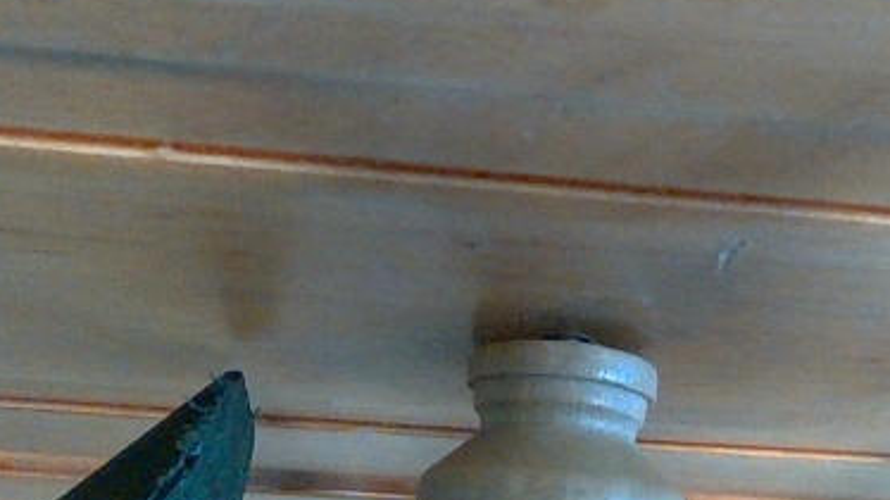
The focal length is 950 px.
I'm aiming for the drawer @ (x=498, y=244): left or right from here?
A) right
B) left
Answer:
B
